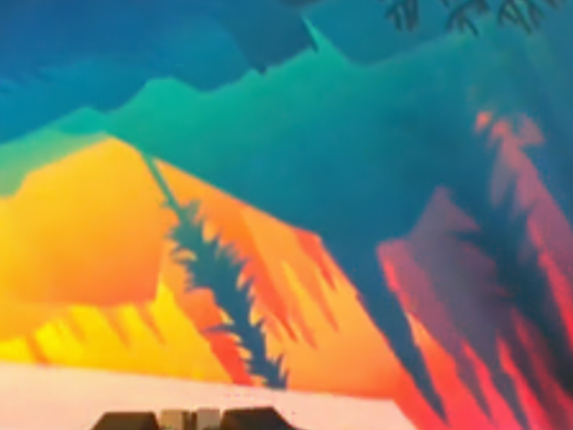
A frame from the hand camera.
the surface at <331, 47> distance from lens ... 34.5 cm
camera-to-surface at <487, 93> distance ... 35.9 cm
camera depth of the surface at <326, 60> ... 34.6 cm
camera-to-surface at <464, 78> distance ... 35.6 cm
the surface at <80, 42> depth from viewpoint ... 32.9 cm
